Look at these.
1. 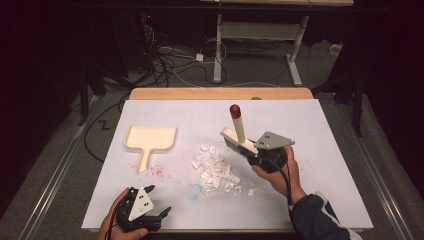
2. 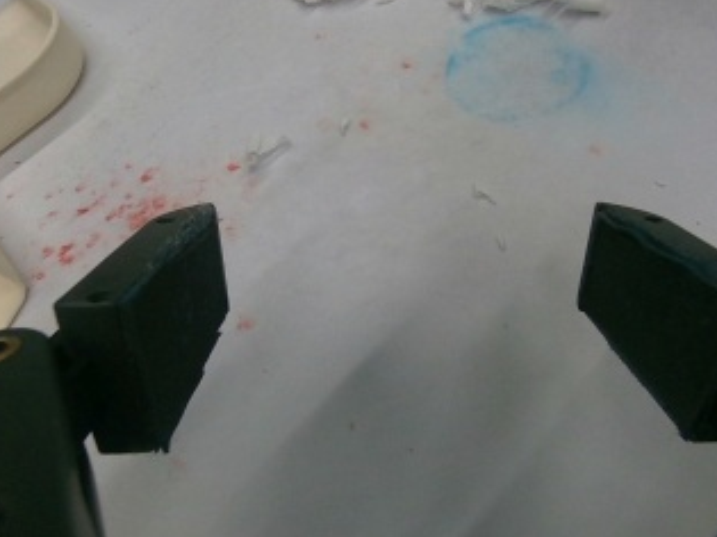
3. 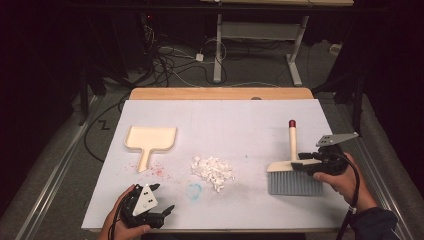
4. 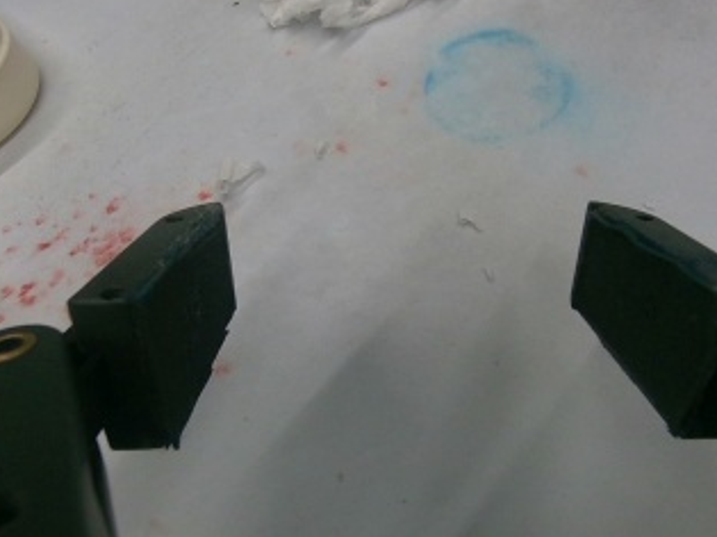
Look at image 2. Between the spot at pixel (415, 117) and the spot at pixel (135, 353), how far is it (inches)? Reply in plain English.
Going straight from the spot at pixel (135, 353) to the spot at pixel (415, 117) covers 5 inches.
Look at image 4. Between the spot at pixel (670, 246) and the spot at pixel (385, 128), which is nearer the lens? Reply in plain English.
Comparing the spot at pixel (385, 128) and the spot at pixel (670, 246), the smaller distance from the camera belongs to the spot at pixel (670, 246).
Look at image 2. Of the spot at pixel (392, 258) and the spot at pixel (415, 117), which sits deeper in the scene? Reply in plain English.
Seen from the camera, of the spot at pixel (392, 258) and the spot at pixel (415, 117) the further one is the spot at pixel (415, 117).
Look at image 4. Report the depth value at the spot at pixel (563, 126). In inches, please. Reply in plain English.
The spot at pixel (563, 126) has a depth from the camera of 6 inches.
